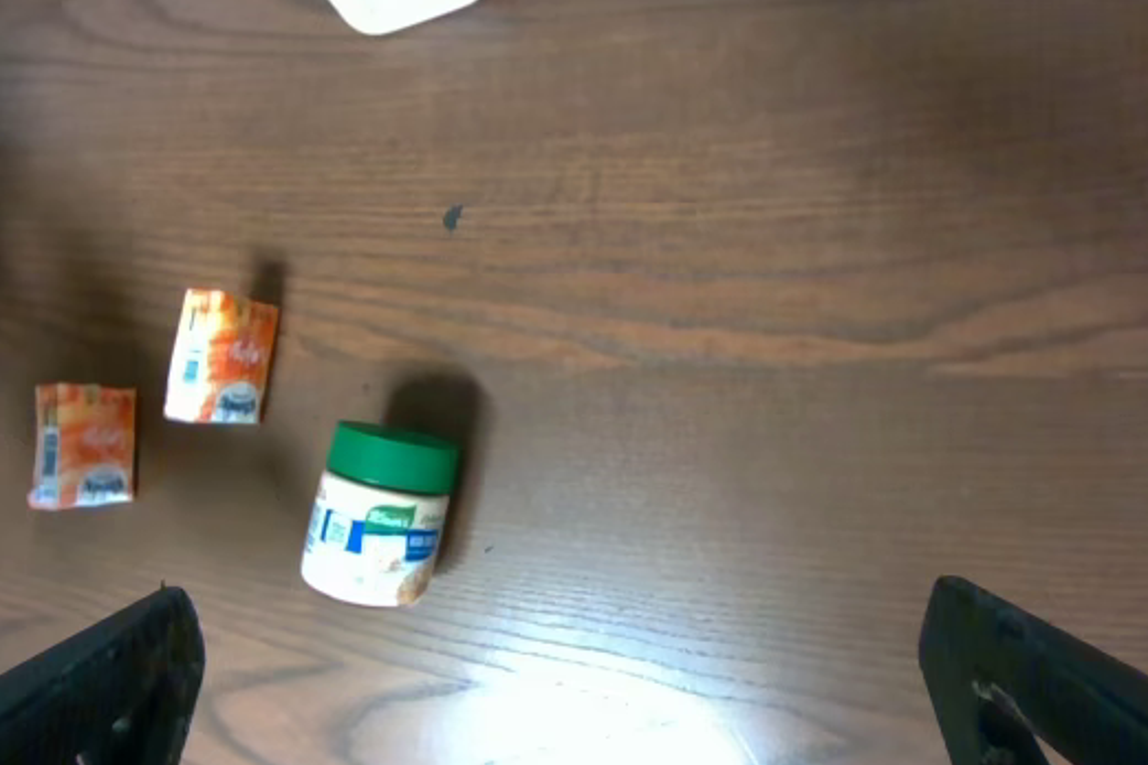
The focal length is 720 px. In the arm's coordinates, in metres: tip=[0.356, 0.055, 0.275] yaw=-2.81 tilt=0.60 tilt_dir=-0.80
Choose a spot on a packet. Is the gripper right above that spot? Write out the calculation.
Packet: at (82, 411)
Spot straight below the gripper: (703, 511)
Gap right in the image: about -0.366 m
Gap up in the image: about 0.053 m
Image right, in the arm's axes = (cos(yaw), sin(yaw)) = (cos(-2.81), sin(-2.81)) = (-0.946, -0.326)
Image up, in the arm's axes = (-sin(yaw), cos(yaw)) = (0.326, -0.946)
Move = gap right * image right + gap up * image up = -0.366 * (-0.946, -0.326) + 0.053 * (0.326, -0.946) = (0.364, 0.069) m
New position = tip + move = (0.356, 0.055) + (0.364, 0.069) = (0.720, 0.124) m
Distance to move = sqrt(0.364^2 + 0.069^2) = 0.370 m
Lined up (within 0.02 m)? 0.370 >= 0.02, so no
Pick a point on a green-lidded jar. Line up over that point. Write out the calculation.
Green-lidded jar: at (391, 466)
Spot straight below the gripper: (703, 511)
Gap right in the image: about -0.145 m
Gap up in the image: about 0.022 m
Image right, in the arm's axes = (cos(yaw), sin(yaw)) = (cos(-2.81), sin(-2.81)) = (-0.946, -0.326)
Image up, in the arm's axes = (-sin(yaw), cos(yaw)) = (0.326, -0.946)
Move = gap right * image right + gap up * image up = -0.145 * (-0.946, -0.326) + 0.022 * (0.326, -0.946) = (0.144, 0.026) m
New position = tip + move = (0.356, 0.055) + (0.144, 0.026) = (0.500, 0.081) m
Distance to move = sqrt(0.144^2 + 0.026^2) = 0.146 m
Lined up already (within 0.02 m)? 0.146 >= 0.02, so no
